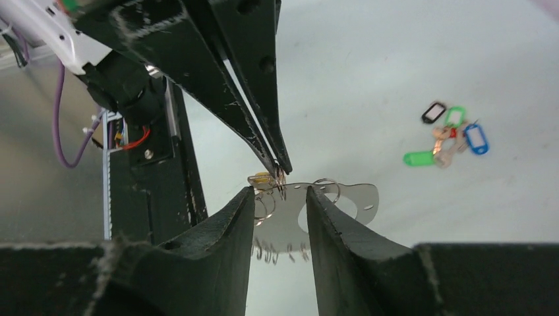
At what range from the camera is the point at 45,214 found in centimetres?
44.0

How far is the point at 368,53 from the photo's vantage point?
52.8 centimetres

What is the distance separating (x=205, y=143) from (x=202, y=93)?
0.368m

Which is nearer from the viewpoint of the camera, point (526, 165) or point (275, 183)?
point (275, 183)

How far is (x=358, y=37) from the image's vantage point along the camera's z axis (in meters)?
0.549

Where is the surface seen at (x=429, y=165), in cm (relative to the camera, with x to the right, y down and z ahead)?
(21.9, 0.9, 41.9)

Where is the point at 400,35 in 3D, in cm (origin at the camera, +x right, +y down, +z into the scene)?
(22.9, -24.0, 54.3)

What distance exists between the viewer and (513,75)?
47.7 centimetres

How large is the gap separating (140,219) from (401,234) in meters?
0.372

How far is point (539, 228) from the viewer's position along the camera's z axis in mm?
367

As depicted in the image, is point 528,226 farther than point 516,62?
No

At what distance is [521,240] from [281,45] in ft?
1.620

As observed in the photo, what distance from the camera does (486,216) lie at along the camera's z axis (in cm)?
37.9

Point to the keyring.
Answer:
[359, 197]

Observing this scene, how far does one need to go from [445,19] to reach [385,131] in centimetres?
29.6

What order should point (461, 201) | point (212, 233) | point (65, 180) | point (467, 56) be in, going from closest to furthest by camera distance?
point (212, 233) < point (461, 201) < point (65, 180) < point (467, 56)

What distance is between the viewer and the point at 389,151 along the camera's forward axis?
436 millimetres

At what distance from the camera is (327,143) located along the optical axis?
0.452 metres
